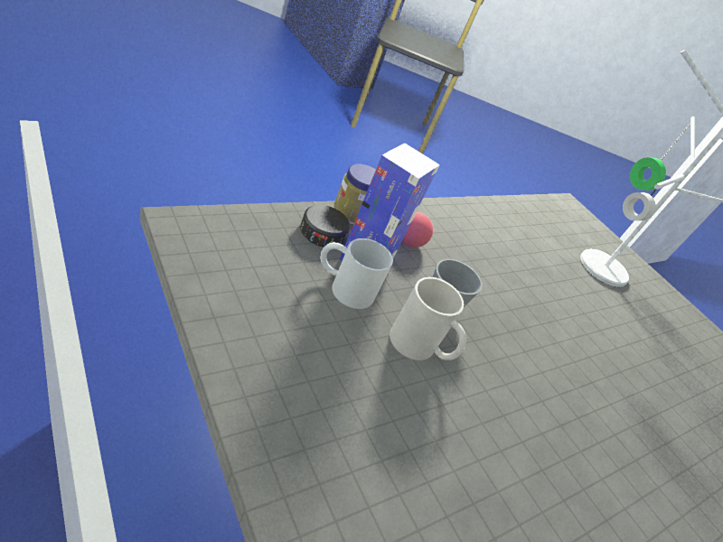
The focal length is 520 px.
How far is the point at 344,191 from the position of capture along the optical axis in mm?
944

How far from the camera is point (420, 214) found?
3.156 ft

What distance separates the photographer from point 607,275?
113.5cm

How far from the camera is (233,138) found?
87.13 inches

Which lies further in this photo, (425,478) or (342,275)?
(342,275)

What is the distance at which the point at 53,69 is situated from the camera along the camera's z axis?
2146mm

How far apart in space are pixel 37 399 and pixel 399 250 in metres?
0.879

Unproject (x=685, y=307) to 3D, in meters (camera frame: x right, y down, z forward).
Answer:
(0.739, 0.084, 1.176)

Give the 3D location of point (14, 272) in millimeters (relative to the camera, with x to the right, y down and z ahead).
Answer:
(-922, 4, 1372)

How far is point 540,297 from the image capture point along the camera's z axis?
101.3 cm

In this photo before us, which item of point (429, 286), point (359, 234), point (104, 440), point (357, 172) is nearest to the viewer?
point (429, 286)

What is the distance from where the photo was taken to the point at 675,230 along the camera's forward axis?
97.81 inches

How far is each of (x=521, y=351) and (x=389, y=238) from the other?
0.302 metres

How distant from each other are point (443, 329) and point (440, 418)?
0.407ft

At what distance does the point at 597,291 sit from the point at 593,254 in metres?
0.122

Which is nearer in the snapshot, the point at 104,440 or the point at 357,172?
the point at 357,172

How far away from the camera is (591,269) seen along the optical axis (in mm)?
1138
